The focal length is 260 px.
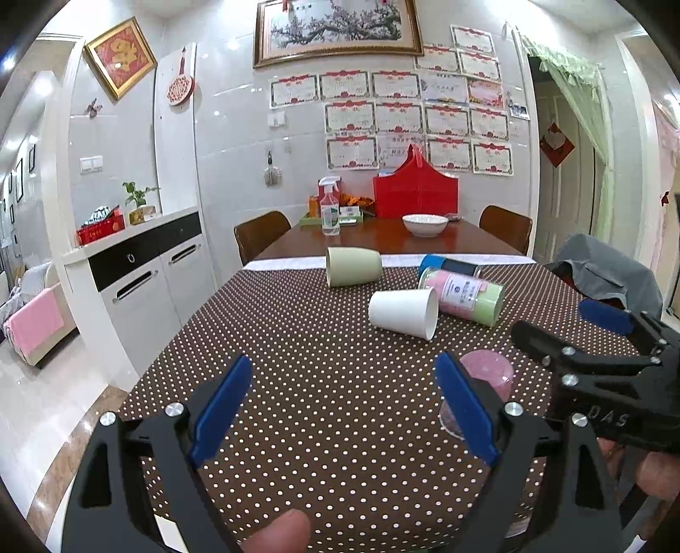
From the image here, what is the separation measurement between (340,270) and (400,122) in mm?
1142

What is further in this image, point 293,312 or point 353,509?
point 293,312

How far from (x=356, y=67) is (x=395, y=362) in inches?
58.89

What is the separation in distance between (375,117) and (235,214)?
0.997 metres

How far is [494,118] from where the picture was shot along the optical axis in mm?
1106

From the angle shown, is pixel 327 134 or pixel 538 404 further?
pixel 327 134

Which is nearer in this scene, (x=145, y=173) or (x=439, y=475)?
(x=439, y=475)

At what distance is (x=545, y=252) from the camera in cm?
197.3

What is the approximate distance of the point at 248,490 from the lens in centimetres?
16.4

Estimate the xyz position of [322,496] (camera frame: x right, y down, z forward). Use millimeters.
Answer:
(-16, 174, 163)

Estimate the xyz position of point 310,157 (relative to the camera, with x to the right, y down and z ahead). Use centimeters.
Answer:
(-17.1, -70.0, 131.8)

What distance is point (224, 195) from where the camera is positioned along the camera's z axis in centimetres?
143.0

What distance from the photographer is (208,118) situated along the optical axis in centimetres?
122.2

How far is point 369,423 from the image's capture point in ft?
0.774

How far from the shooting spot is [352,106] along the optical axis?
1182mm

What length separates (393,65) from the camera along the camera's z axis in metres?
1.047

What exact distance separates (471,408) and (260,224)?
108.8 cm
